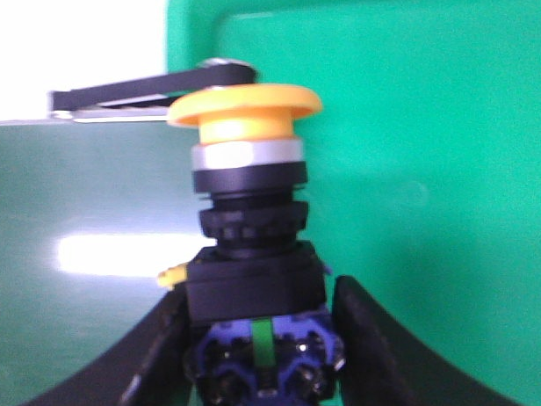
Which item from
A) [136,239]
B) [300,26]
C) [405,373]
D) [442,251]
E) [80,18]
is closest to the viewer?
[405,373]

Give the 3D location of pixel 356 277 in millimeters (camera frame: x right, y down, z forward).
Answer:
(47, 41, 241)

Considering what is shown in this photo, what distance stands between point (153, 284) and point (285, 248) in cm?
10.8

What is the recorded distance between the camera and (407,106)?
251 millimetres

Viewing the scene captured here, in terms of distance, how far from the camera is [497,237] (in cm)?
23.7

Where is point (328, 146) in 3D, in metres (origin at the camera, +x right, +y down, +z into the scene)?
(0.034, -0.033, 0.252)

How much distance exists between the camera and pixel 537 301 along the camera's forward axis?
230 mm

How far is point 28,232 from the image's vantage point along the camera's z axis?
0.643 ft

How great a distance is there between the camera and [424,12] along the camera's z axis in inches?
10.02

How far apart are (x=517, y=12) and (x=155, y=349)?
0.892ft

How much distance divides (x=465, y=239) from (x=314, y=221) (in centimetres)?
8.1

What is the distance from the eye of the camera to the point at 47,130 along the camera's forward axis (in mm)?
200

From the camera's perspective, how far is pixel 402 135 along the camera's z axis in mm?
249

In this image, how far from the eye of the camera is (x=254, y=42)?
262 millimetres

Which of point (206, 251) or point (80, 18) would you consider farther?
point (80, 18)

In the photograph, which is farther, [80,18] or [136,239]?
[80,18]

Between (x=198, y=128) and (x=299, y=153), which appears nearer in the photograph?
(x=299, y=153)

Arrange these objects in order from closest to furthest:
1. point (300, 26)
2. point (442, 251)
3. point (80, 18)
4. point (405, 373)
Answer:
point (405, 373), point (442, 251), point (300, 26), point (80, 18)

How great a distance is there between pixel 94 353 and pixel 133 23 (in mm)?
203

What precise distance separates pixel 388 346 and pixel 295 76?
210 millimetres

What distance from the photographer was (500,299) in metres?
0.23

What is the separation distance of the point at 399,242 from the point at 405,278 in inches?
0.77

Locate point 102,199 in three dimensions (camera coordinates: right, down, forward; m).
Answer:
(-0.075, -0.001, 0.194)
